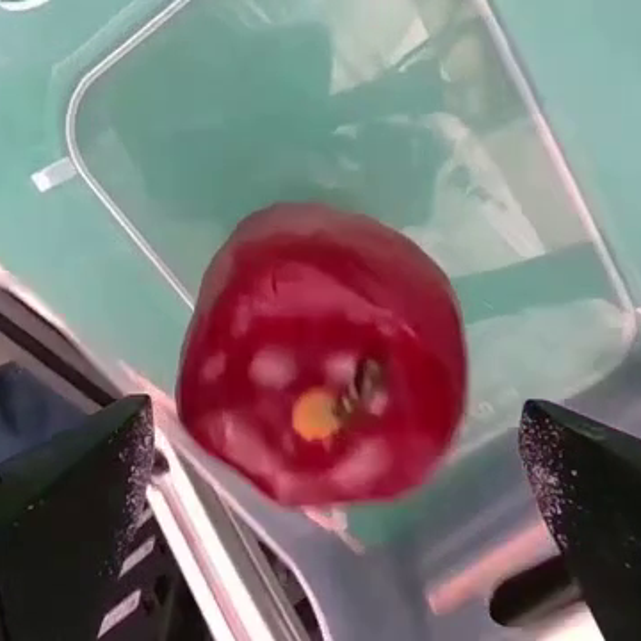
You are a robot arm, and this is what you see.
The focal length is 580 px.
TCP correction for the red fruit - left 0.2 inches, up 0.5 inches
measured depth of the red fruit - 4.2 inches
